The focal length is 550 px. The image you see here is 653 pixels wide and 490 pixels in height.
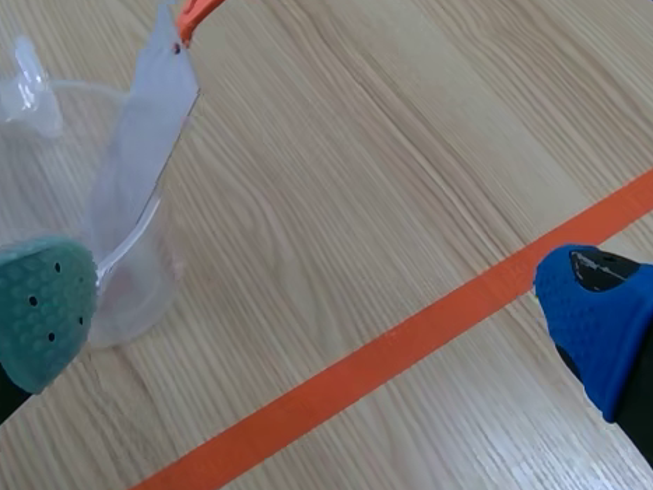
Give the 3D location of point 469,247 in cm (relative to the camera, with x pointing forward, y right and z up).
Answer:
(28.5, 7.5, -0.1)

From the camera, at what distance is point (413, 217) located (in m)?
0.292

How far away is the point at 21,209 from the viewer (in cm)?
26.3

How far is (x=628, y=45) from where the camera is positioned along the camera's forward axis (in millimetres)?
347

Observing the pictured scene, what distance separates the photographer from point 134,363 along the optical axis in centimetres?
25.9

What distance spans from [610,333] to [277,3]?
1.086 ft

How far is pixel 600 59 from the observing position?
341 mm

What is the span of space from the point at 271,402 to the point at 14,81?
0.559 ft

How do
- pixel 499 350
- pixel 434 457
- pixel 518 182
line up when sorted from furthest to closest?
pixel 518 182, pixel 499 350, pixel 434 457

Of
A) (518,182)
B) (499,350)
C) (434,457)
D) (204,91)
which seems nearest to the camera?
(434,457)

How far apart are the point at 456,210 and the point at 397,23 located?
14.1 cm

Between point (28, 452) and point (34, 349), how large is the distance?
18.0 centimetres

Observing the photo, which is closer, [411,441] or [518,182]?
[411,441]

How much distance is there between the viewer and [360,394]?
253mm

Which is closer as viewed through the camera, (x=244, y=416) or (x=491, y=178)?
(x=244, y=416)

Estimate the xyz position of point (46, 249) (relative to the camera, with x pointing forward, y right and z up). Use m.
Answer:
(0.099, -0.049, -0.001)

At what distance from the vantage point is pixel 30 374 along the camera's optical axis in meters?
0.097

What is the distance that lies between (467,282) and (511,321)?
0.095 ft

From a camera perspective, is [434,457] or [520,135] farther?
[520,135]

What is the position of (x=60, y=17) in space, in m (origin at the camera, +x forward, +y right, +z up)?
(0.352, -0.166, 0.142)

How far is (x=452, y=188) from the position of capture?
0.300m

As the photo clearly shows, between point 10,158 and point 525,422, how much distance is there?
0.253 metres

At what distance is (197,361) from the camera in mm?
260
